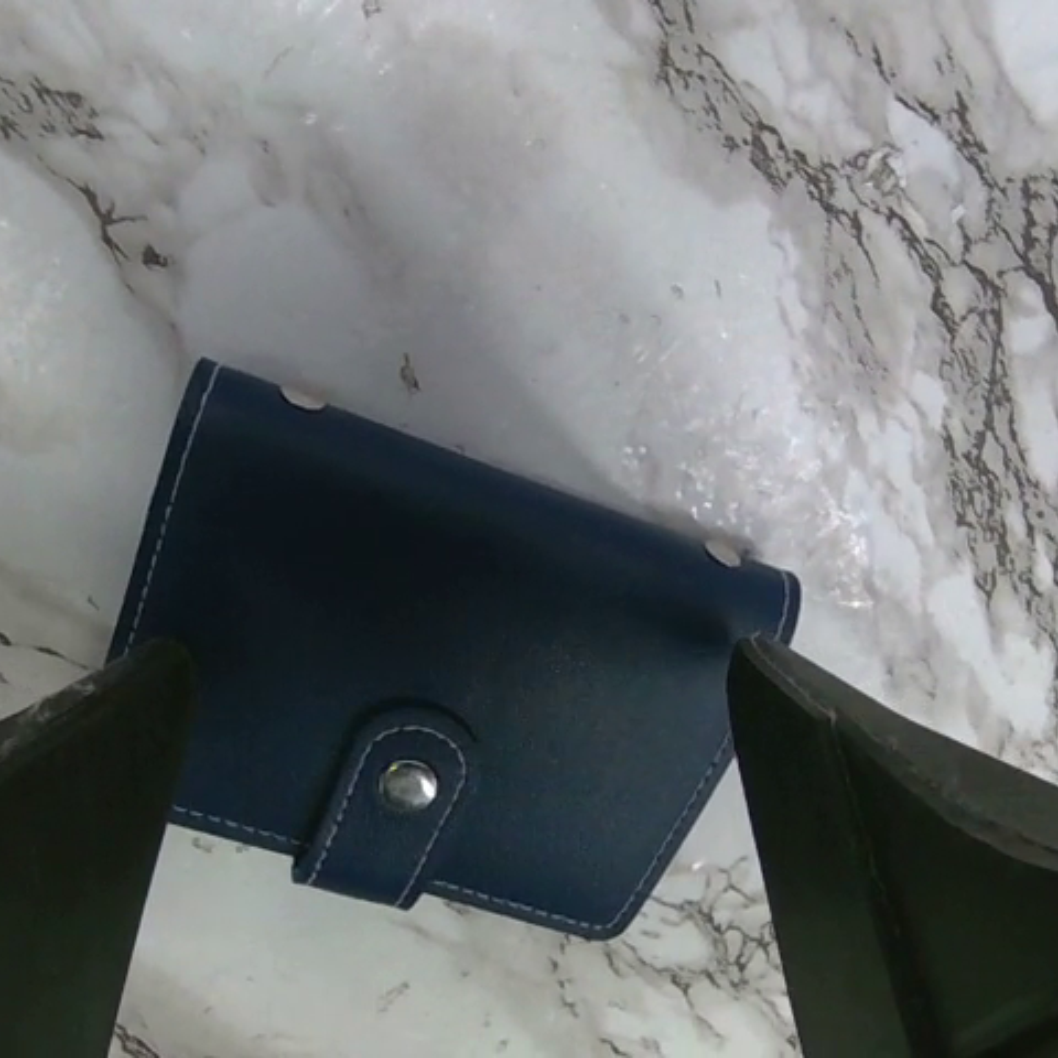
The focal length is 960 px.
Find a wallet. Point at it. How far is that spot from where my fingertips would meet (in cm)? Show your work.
Where the fingertips would meet: at (465, 661), depth ≈ 14.9 cm
Wallet: at (459, 638), depth ≈ 15.1 cm
Ahead = object depth - fingertip depth = 15.1 - 14.9 = 0.2 cm
Right of the fingertips ≈ -0.1 cm
Down from the fingertips ≈ -0.3 cm
Distance = √(ahead² + right² + down²) = √(0.2² + (-0.1)² + (-0.3)²) = 0.4 cm
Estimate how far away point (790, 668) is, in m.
0.128
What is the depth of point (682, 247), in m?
0.150
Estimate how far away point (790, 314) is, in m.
0.156
